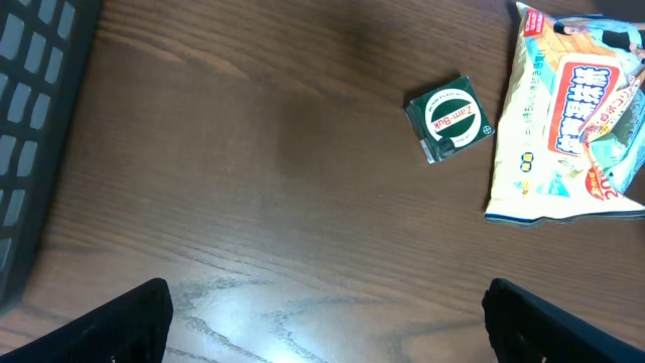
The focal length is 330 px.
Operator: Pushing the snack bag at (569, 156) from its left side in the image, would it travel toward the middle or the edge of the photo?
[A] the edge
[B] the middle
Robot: [A] the edge
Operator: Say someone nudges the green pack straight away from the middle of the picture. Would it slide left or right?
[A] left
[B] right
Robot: [B] right
